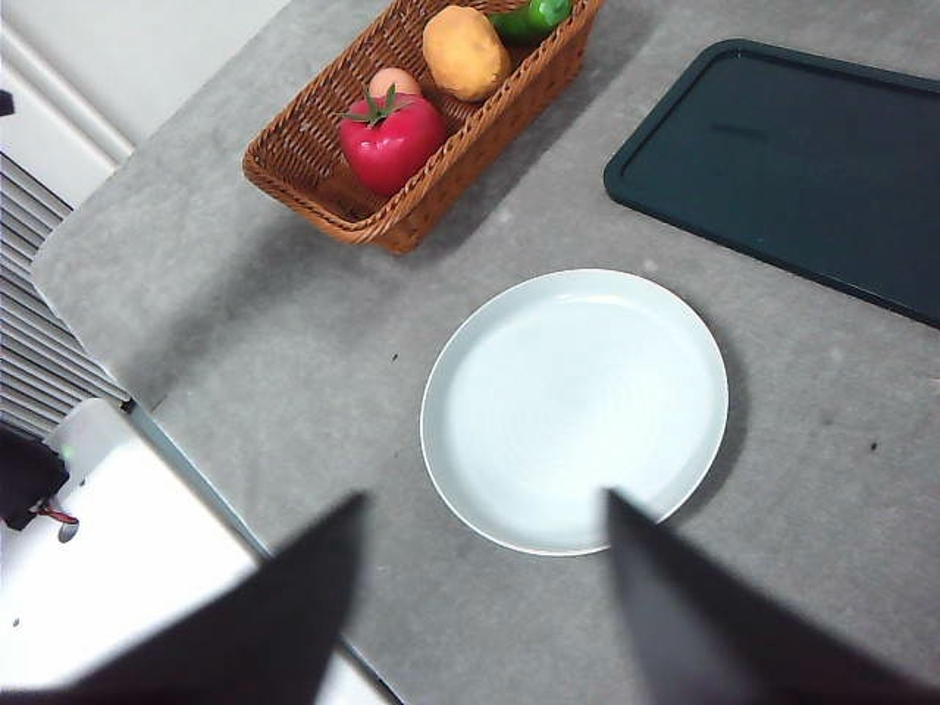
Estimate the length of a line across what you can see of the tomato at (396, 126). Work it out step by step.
True size: about 7.9 cm
Opposite edges: (353, 170), (424, 99)
Size in the image = sqrt((424 - 353)^2 + (170 - 99)^2) = 100 px
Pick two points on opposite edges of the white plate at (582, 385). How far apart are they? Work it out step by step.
True size: about 18.4 cm
Opposite edges: (432, 477), (714, 342)
Size in the image = sqrt((714 - 432)^2 + (477 - 342)^2) = 313 px
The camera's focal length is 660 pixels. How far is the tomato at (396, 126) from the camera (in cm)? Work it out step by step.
Distance = focal length * true size / size in the image = 660 * 7.9 / 100 = 52.1 cm
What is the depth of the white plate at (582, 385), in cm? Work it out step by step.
Distance = focal length * true size / size in the image = 660 * 18.4 / 313 = 38.8 cm
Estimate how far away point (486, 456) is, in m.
0.407
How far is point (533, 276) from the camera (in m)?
0.469
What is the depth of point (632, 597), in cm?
10.0
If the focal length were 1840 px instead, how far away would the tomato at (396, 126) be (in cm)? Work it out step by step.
Distance = focal length * true size / size in the image = 1840 * 7.9 / 100 = 145.4 cm
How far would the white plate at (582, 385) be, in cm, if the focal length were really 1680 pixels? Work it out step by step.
Distance = focal length * true size / size in the image = 1680 * 18.4 / 313 = 98.8 cm
